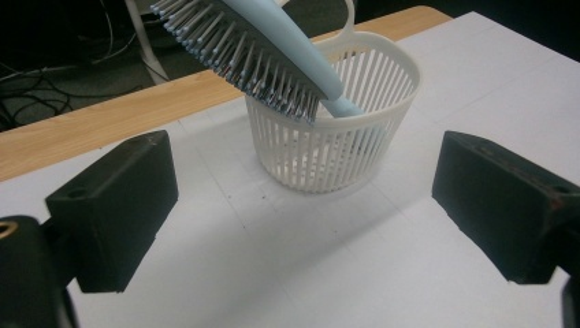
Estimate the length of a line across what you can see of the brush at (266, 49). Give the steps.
True span ≈ 4.2 cm
Edge pixels: (232, 84), (293, 23)
Span in the image = √((293 - 232)² + (84 - 23)²) = 86 px
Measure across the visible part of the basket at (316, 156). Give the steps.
True span ≈ 15.4 cm
Edge pixels: (268, 172), (399, 48)
Span in the image = √((399 - 268)² + (172 - 48)²) = 180 px
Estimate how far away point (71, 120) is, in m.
0.337
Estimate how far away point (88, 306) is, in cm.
20.0
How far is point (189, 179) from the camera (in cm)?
26.9
